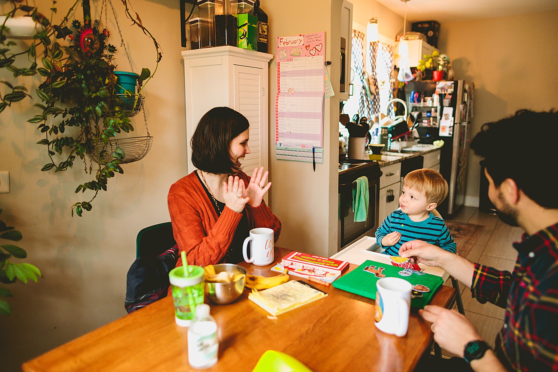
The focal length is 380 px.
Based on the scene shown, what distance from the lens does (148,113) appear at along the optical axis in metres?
2.26

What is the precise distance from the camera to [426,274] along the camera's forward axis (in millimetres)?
1275

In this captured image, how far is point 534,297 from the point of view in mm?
781

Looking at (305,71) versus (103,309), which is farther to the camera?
(305,71)

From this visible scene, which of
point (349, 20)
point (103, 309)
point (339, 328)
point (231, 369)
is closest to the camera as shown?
point (231, 369)

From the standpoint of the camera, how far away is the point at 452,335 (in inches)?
36.9

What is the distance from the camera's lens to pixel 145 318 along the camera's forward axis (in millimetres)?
1039

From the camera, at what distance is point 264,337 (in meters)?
0.95

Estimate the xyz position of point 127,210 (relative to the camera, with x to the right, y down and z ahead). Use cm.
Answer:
(-88, 15, 220)

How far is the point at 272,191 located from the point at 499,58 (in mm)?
4624

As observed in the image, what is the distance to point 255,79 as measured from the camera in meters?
2.48

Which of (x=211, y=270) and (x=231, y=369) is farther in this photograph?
(x=211, y=270)

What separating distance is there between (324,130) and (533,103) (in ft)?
14.7

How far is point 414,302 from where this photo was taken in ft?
3.56

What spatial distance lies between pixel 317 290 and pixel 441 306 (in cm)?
37

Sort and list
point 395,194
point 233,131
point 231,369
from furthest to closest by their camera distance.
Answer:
1. point 395,194
2. point 233,131
3. point 231,369

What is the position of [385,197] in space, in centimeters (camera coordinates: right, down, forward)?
(103, 11, 366)

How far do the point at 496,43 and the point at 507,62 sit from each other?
309 millimetres

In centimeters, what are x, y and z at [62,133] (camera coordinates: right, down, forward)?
(-103, -25, 179)

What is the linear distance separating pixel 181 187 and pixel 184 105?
42.1 inches

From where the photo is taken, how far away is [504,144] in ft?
2.86

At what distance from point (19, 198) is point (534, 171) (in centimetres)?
196

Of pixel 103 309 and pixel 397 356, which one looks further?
pixel 103 309
